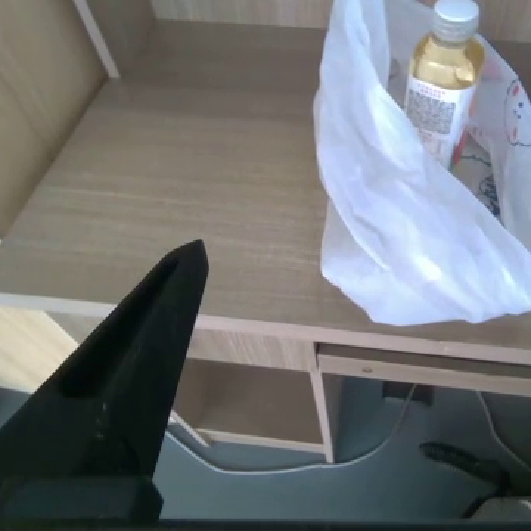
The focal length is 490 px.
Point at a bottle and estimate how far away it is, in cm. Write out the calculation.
Pixel: (449, 58)
Edge pixels: (409, 70), (475, 88)
Apparent span = sqrt((475 - 409)^2 + (88 - 70)^2) = 68 px
Real span: about 5.9 cm
Depth = focal length * real span / apparent span = 490 * 5.9 / 68 = 42.5 cm
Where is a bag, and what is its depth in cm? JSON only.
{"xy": [441, 244], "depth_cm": 39.0}
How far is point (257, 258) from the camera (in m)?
0.47
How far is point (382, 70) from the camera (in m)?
0.45
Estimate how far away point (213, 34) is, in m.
0.69
